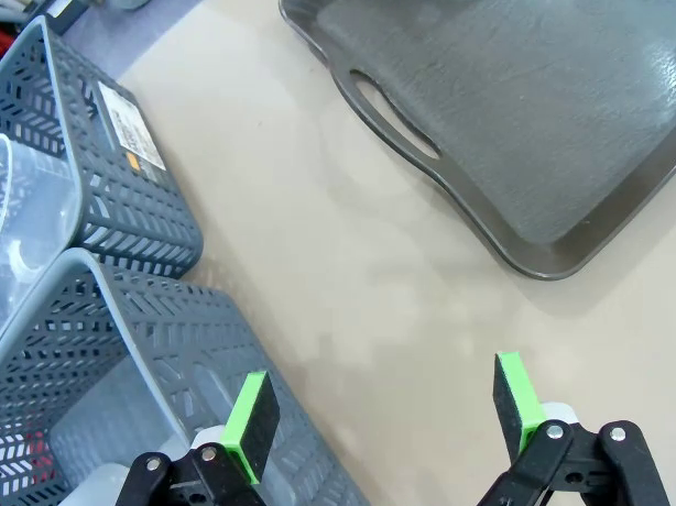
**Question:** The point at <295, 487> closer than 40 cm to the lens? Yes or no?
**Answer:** yes

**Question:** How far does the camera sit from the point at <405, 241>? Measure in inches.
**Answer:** Its depth is about 9.7 in.

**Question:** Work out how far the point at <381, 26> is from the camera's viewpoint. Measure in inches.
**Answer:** Close to 10.5 in.

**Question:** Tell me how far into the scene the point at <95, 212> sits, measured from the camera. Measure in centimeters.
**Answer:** Estimated at 16.7 cm.

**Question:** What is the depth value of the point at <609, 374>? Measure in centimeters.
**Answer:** Close to 20.4 cm.

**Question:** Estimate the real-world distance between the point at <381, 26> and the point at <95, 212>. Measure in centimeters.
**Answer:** roughly 23.3 cm

